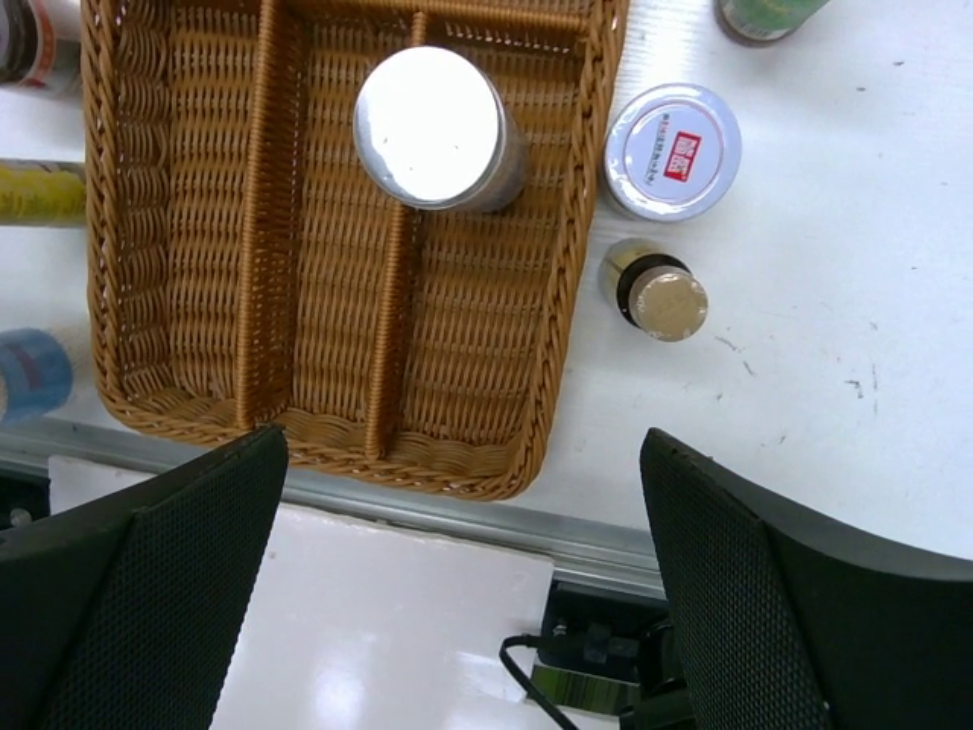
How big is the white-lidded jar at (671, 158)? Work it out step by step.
Real size ≈ 6.0 cm
Edge pixels: (671, 84), (671, 221)
Size in pixels = 221 − 84 = 137 px
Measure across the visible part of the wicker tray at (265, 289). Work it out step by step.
Real size ≈ 29.7 cm
Edge pixels: (90, 249), (584, 249)
Size in pixels = 584 − 90 = 494 px
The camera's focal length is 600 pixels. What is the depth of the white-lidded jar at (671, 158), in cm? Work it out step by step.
Distance from the camera = focal length × real size / size in pixels = 600 × 6.0 / 137 = 26.3 cm
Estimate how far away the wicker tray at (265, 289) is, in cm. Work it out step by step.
Distance from the camera = focal length × real size / size in pixels = 600 × 29.7 / 494 = 36.1 cm
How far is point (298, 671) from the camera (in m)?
0.494
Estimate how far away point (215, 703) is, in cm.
11.4
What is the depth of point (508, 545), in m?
0.444
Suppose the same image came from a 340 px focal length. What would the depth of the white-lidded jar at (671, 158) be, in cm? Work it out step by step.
Distance from the camera = focal length × real size / size in pixels = 340 × 6.0 / 137 = 14.9 cm
